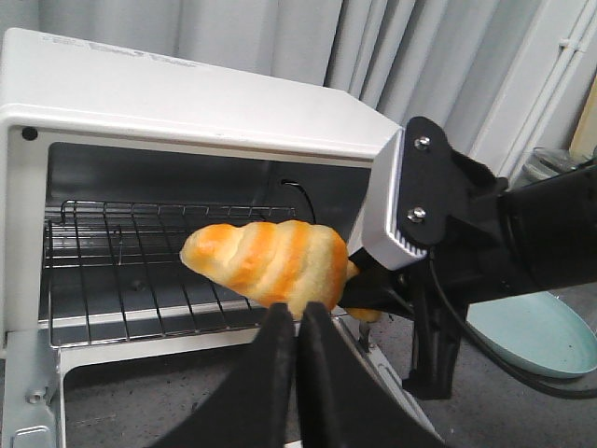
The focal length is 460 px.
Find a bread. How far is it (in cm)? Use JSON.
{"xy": [270, 266], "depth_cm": 30.9}
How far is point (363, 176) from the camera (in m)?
0.44
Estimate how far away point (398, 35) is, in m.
0.74
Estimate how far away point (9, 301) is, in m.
0.30
